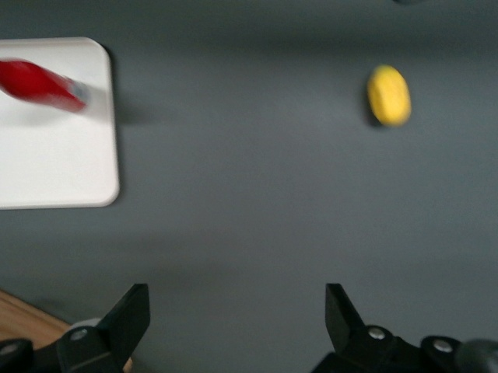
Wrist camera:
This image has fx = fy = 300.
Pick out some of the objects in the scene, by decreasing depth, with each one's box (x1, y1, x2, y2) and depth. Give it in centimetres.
1. white tray: [0, 38, 119, 209]; 48.9 cm
2. yellow lemon: [367, 65, 411, 127]; 44.1 cm
3. red bottle: [0, 60, 88, 112]; 36.5 cm

